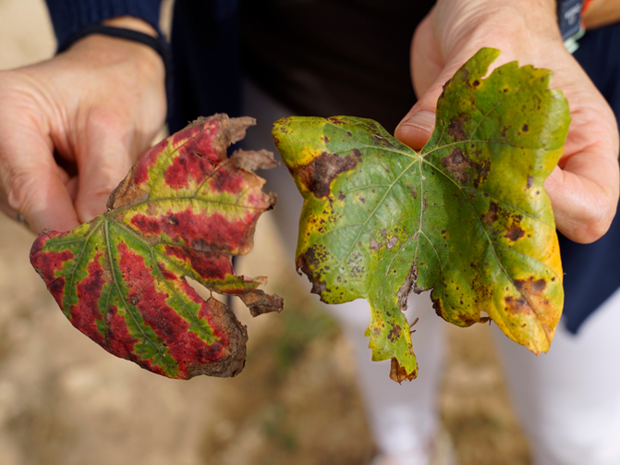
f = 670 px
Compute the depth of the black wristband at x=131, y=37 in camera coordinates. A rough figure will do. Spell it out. seventeen inches
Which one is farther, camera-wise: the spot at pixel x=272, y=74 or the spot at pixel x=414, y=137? the spot at pixel x=272, y=74
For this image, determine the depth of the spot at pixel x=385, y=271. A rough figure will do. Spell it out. twelve inches
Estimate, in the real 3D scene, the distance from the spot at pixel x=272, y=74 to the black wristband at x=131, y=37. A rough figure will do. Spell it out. five inches
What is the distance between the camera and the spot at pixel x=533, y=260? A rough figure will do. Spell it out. eleven inches
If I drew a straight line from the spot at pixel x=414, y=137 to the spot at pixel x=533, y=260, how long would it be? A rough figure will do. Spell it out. three inches
